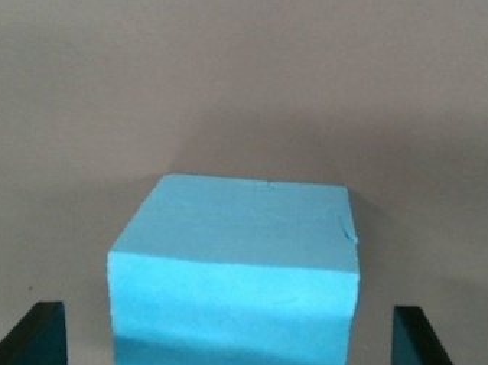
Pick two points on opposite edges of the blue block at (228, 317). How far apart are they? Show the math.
Actual size: about 5.7 cm
Edges: (112, 310), (350, 326)
Size in the image = sqrt((350 - 112)^2 + (326 - 310)^2) = 239 px
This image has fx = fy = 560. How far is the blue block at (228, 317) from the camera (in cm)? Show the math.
Depth = focal length * actual size / size in the image = 560 * 5.7 / 239 = 13.4 cm
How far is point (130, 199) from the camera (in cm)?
19.3
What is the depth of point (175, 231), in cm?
14.7
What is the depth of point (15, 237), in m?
0.199
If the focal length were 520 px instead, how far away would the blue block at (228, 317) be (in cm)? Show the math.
Depth = focal length * actual size / size in the image = 520 * 5.7 / 239 = 12.4 cm
